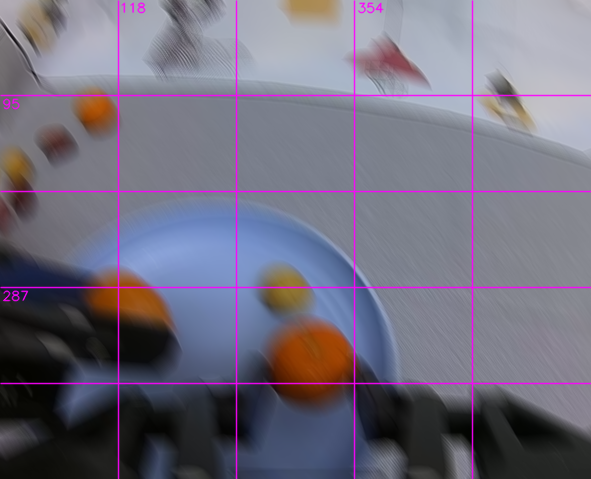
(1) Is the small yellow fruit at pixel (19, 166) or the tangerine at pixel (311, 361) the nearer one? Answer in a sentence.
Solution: The tangerine is nearer the lens.
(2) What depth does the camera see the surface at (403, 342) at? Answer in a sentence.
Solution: It's 21.4 cm away.
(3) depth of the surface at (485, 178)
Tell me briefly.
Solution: Depth: 30.6 cm.
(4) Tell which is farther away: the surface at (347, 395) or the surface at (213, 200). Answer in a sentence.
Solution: The surface at (213, 200), it's more distant.
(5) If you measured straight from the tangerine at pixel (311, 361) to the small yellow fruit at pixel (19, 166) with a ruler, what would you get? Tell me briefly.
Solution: About 32.5 cm.
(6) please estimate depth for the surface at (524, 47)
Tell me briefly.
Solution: Roughly 37.1 cm from the viewpoint.
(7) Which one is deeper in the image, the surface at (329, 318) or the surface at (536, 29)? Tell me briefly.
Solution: Farther: the surface at (536, 29)
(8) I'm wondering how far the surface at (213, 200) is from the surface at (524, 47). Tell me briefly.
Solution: Just about 39.3 cm.
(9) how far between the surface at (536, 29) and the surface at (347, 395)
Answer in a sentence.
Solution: I get 46.0 cm.
